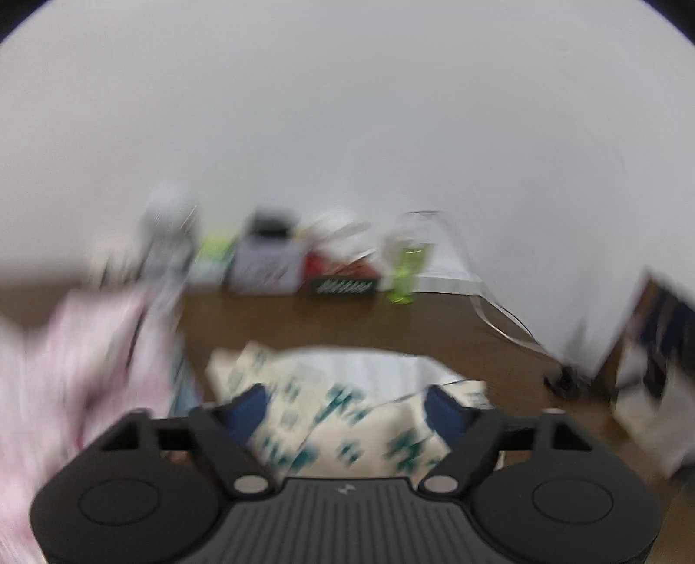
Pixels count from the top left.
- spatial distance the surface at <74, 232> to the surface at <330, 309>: 45.4 cm
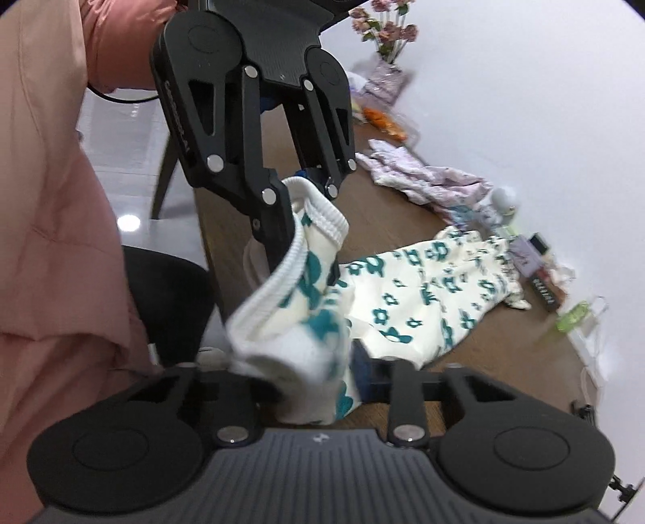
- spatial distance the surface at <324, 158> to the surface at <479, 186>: 47.8 cm
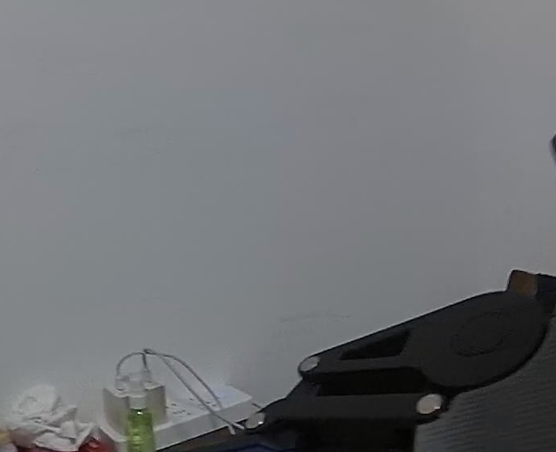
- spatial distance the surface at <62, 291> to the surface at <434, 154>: 55.2 cm
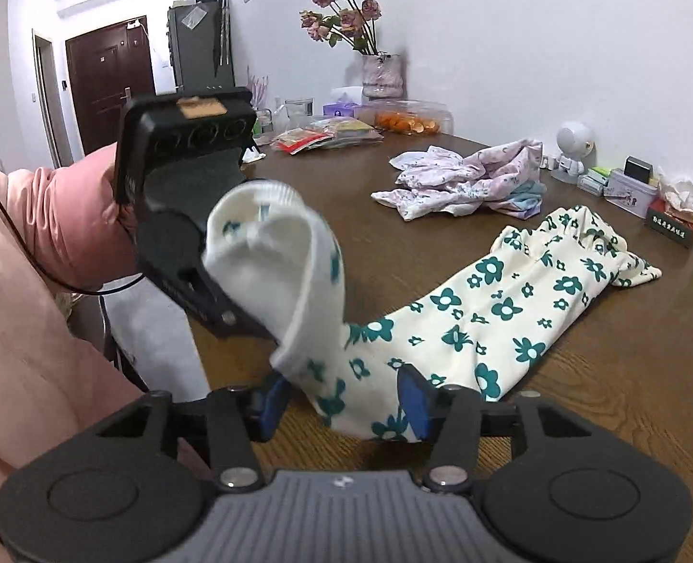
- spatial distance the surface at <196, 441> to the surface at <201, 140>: 18.2 cm
